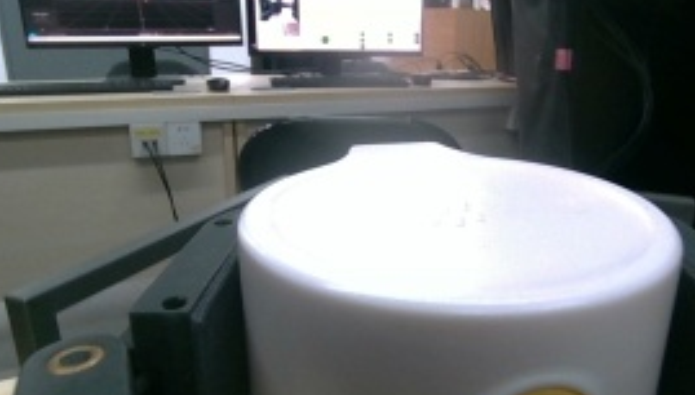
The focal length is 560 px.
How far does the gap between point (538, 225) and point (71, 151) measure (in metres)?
1.506

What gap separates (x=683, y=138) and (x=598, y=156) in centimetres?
23.1

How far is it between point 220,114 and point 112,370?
149.7 cm

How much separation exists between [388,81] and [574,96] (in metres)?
0.600

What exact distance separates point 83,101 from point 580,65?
4.165ft

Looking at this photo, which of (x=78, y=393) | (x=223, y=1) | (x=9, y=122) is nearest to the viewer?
(x=78, y=393)

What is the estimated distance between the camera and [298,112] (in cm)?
159.9

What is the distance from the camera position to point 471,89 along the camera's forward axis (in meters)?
1.797

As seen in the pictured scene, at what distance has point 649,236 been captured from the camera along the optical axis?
0.235ft

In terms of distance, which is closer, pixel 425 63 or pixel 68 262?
pixel 68 262

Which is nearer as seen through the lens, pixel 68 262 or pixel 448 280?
pixel 448 280

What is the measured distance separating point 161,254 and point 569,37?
4.664 feet

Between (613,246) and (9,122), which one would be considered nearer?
(613,246)

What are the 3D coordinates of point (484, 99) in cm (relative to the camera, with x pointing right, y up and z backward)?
(44.9, 32.0, -181.6)

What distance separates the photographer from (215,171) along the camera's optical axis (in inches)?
61.00

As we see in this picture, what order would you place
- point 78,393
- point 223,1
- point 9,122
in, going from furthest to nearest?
point 223,1 > point 9,122 > point 78,393

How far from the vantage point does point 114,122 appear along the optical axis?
1.420m

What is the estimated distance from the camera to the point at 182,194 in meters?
1.533

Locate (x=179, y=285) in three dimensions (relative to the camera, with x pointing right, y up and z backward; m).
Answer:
(-0.022, -0.012, -0.077)

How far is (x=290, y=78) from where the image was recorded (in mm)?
1832

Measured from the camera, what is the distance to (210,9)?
1.769 meters

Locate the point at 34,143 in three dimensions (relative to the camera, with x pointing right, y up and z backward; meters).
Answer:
(-0.735, 0.127, -1.373)

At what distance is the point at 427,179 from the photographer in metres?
0.092
